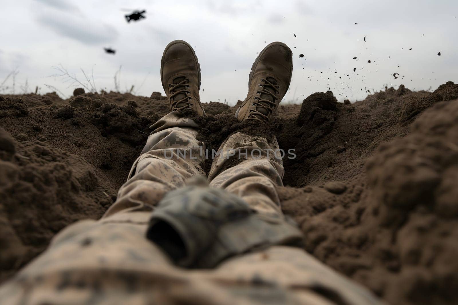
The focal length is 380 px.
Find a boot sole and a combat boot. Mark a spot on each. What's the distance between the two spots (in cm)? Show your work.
Boot sole: pixel (258, 59), depth ≈ 117.4 cm
Combat boot: pixel (267, 83), depth ≈ 112.2 cm
Difference in the image plane ≈ 8.9 cm
Depth difference = 117.4 - 112.2 = 5.2 cm
Distance = √(difference in the image plane² + depth difference²) = √(8.9² + 5.2²) = 10.3 cm
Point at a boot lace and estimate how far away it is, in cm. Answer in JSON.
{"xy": [264, 101], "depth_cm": 109.1}
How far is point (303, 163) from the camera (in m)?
1.00
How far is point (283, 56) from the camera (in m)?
1.14
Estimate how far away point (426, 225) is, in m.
0.48
